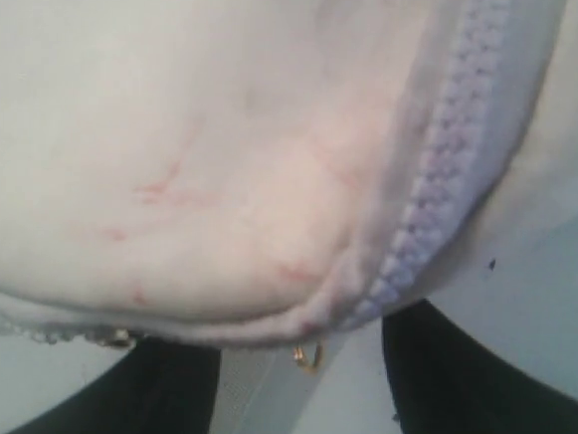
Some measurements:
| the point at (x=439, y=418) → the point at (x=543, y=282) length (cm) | 8 |
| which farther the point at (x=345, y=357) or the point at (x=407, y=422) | point at (x=345, y=357) |
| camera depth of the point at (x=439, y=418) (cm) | 8 |
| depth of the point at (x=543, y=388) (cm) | 7 |
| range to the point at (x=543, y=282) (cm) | 15 |
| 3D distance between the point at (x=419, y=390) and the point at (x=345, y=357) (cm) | 7 |
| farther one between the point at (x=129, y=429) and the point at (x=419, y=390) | point at (x=419, y=390) |
